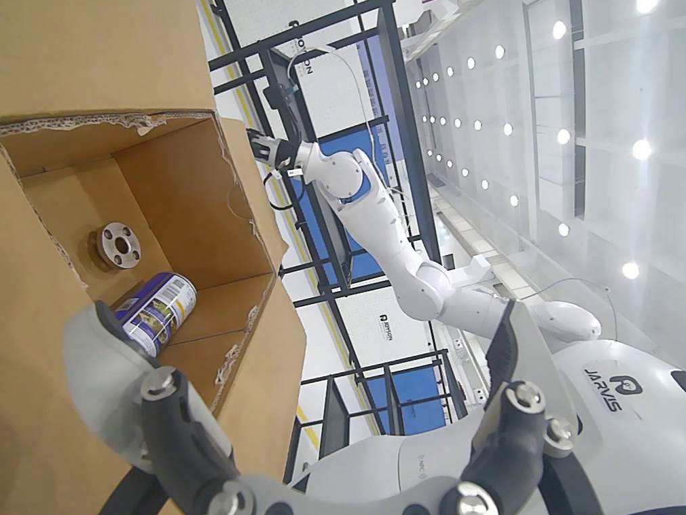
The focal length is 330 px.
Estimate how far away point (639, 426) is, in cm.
35.1
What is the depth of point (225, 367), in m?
0.314
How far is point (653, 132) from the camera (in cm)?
356.3
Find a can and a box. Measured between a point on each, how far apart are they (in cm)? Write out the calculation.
Can: pixel (153, 314), depth ≈ 34.7 cm
Box: pixel (83, 45), depth ≈ 19.2 cm
Difference across the image ≈ 18.8 cm
Depth difference = 34.7 - 19.2 = 15.5 cm
Straight-line distance = √(difference across the image² + depth difference²) = √(18.8² + 15.5²) = 24.4 cm
